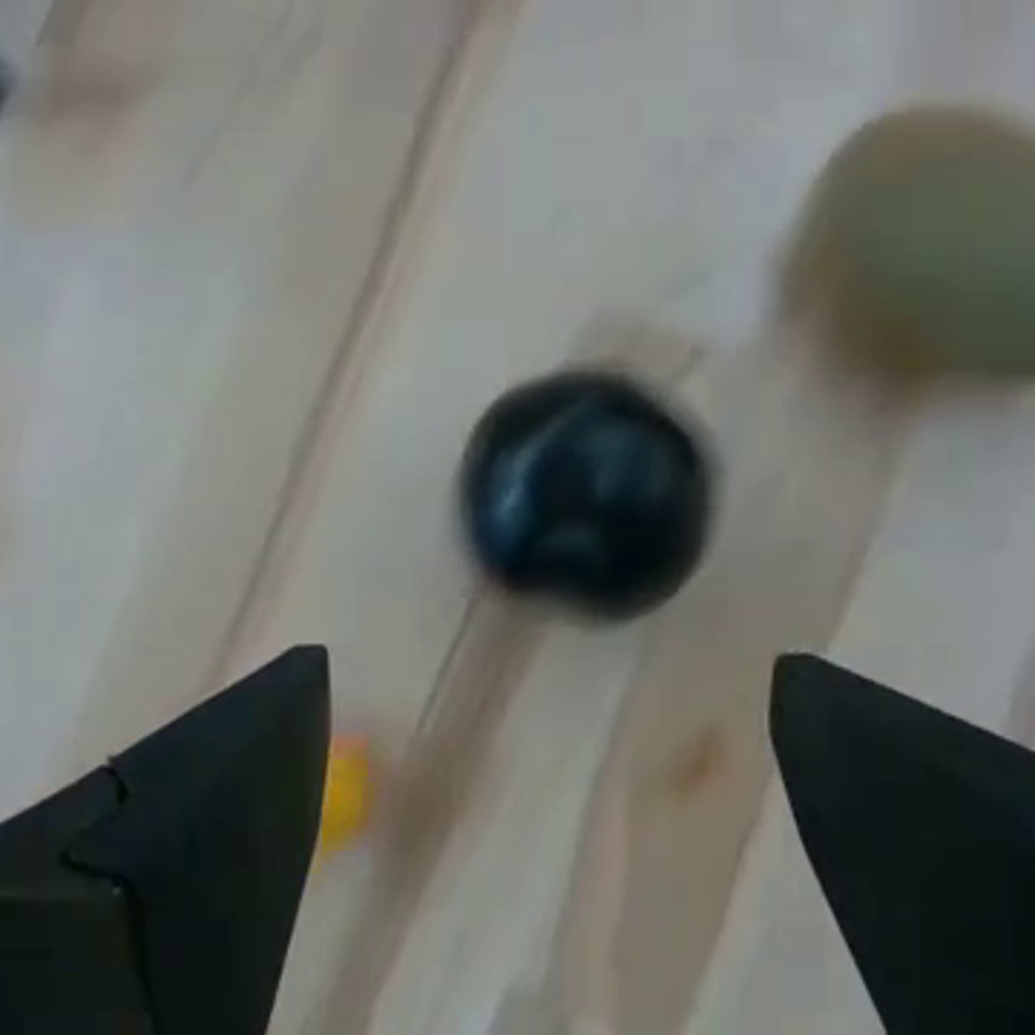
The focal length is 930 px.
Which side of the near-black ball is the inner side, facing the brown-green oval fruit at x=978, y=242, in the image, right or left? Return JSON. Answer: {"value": "right"}
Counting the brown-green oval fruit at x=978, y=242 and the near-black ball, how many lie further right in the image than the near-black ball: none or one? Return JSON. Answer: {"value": "one"}
